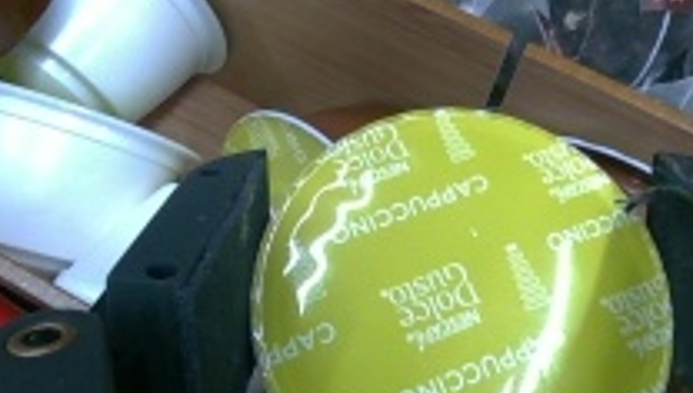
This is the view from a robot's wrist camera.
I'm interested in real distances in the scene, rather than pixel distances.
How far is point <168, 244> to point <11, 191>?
~67 millimetres.
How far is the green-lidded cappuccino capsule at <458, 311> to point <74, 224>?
~78 millimetres.
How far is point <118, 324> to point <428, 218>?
~34 millimetres.
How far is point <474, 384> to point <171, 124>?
~126 millimetres.
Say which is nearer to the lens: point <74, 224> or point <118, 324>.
Point <118, 324>.
